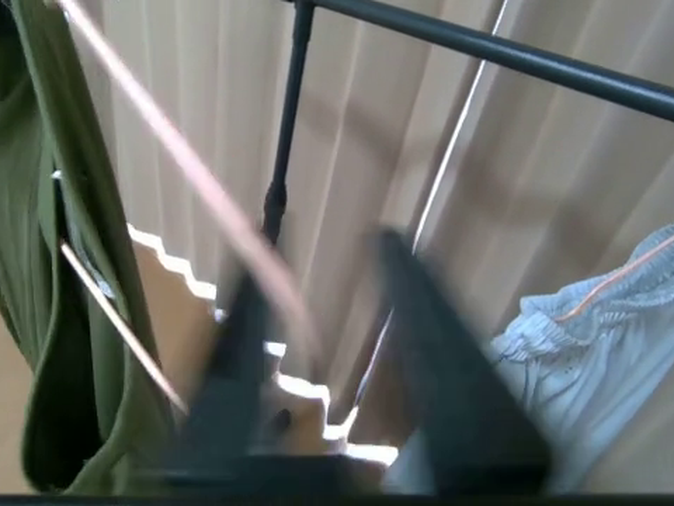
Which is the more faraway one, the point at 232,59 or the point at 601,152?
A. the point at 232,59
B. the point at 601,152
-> A
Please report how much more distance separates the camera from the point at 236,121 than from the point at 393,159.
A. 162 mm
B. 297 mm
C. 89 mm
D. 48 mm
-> A
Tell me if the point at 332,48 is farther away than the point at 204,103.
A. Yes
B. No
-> B
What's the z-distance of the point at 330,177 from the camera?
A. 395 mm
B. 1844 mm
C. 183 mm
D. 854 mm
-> D
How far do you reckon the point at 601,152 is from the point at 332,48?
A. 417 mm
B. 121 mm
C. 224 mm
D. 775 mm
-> A
